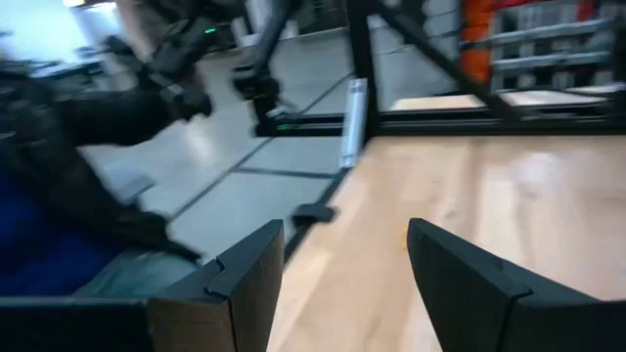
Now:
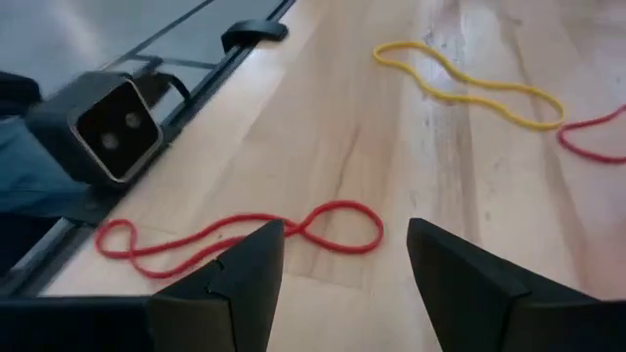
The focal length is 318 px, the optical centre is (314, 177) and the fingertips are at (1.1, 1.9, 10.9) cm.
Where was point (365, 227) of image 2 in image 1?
out of view
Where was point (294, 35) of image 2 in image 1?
[339, 218]
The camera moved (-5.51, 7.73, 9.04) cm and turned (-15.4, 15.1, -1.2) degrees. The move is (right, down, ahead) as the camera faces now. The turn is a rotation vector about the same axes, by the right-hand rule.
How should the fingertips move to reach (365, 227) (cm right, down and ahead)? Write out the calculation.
In image 1: out of view, so can't triangulate
Estimated depth ~ 15.6 cm
Right of the camera = (x - centre x) * depth / focal length = (365 - 314) * 15.6 / 318 = 2.5 cm
Down from the camera = (y - centre y) * depth / focal length = (227 - 177) * 15.6 / 318 = 2.5 cm
Offset = (right, down, depth) - fingertips = (2.5, 2.5, 15.6) - (1.1, 1.9, 10.9) = (1.4, 0.6, 4.7) cm
Between the fingers? no
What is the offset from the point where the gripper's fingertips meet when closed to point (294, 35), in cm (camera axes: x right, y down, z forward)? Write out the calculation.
In image 1: (339, 218)
Lens distortion: small
With the camera's turn undone = (339, 218) rotated by (15.4, -15.1, 1.2) degrees = (254, 131)
Parallax in y = 131 - 35 = 96 px
Pixels from centre = 131 - 177 = -46 px
Depth = (focal length * move down - pixels from centre * move ahead) / parallax = (318 * 7.73 - (-46) * 9.04) / 96 = (2458.14 - (-415.84)) / 96 = 2873.98 / 96 = 29.9 cm
Right of the camera = (x - centre x) * depth / focal length = (294 - 314) * 29.9 / 318 = -1.9 cm
Down from the camera = (y - centre y) * depth / focal length = (35 - 177) * 29.9 / 318 = -13.4 cm
Offset = (right, down, depth) - fingertips = (-1.9, -13.4, 29.9) - (1.1, 1.9, 10.9) = (-3.0, -15.3, 19.0) cm
Between the fingers? no
